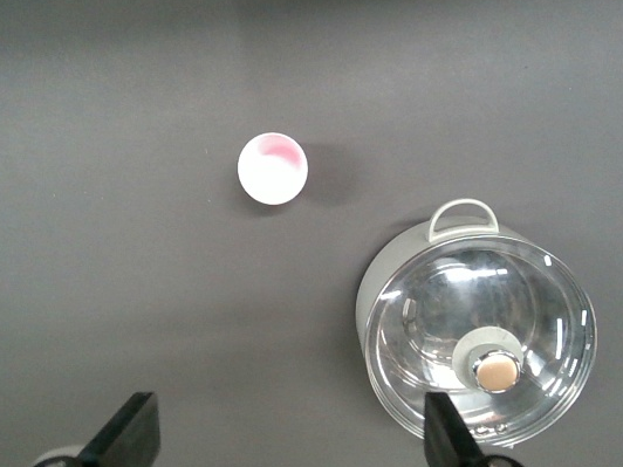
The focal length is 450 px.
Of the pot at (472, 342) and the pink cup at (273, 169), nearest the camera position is the pot.
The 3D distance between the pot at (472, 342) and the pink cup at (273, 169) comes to 29 cm.
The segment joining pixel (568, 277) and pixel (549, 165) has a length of 16 cm.
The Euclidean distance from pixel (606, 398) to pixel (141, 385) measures 65 cm.
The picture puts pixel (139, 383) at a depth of 63 cm.
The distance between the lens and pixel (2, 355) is 64 cm.
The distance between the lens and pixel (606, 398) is 61 cm.
